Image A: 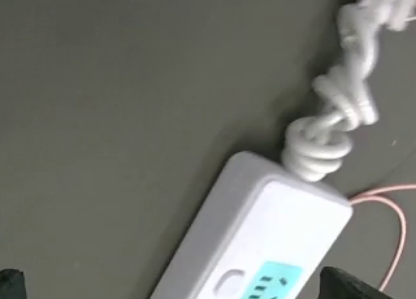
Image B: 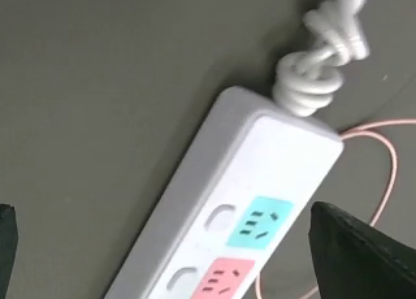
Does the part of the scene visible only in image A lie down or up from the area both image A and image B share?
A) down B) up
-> B) up
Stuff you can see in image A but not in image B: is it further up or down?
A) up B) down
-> A) up
